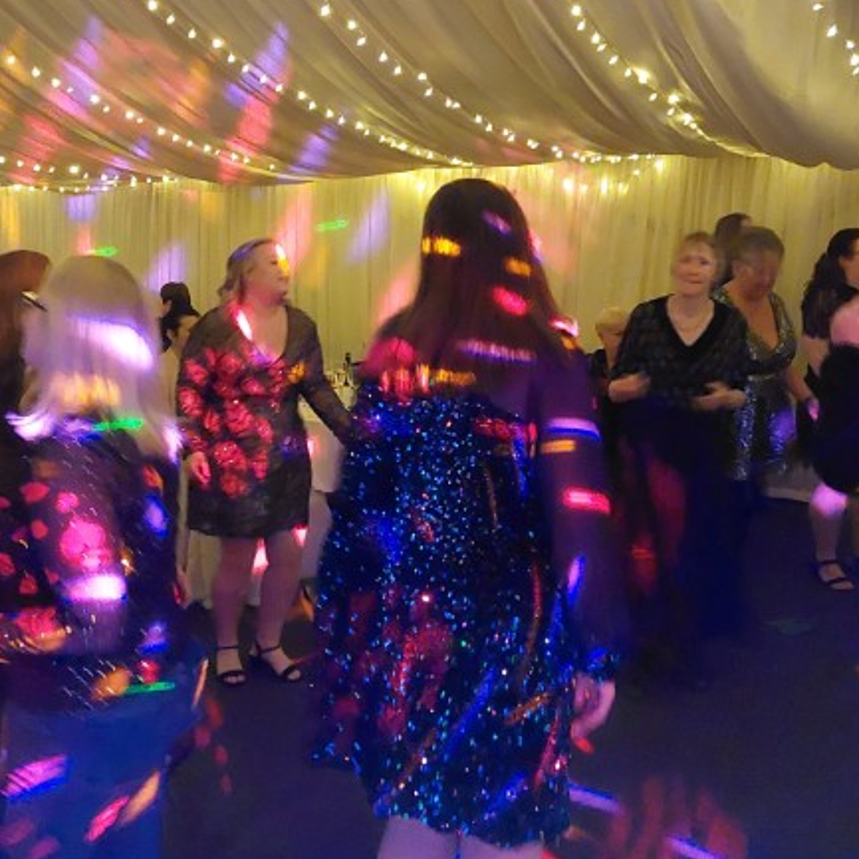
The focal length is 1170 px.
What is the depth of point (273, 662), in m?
4.326
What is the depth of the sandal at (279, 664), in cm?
437.1
